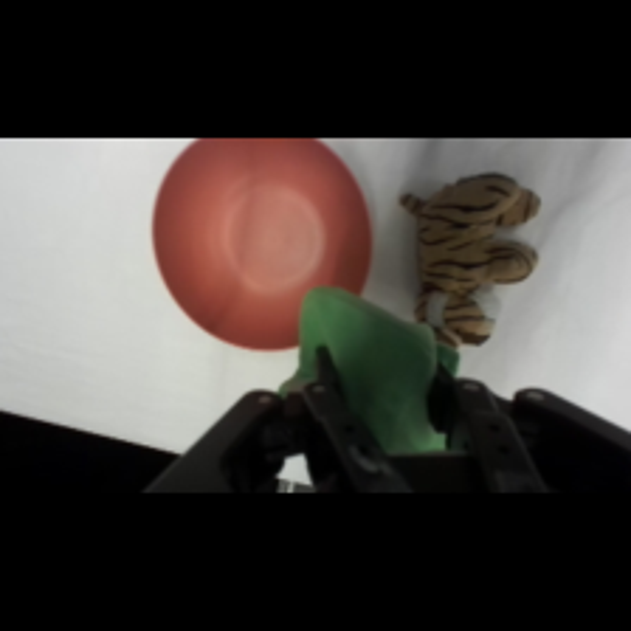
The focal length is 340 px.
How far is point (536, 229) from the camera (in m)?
0.290
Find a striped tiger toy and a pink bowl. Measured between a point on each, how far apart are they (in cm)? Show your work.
Striped tiger toy: pixel (471, 254), depth: about 24.8 cm
Pink bowl: pixel (260, 240), depth: about 32.0 cm
Gap in the image plane: about 16.8 cm
Depth gap = 32.0 - 24.8 = 7.2 cm
Straight-line distance = sqrt(gap in the image plane^2 + depth gap^2) = sqrt(16.8^2 + 7.2^2) = 18.3 cm
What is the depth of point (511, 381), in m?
0.330
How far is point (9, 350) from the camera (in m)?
0.396
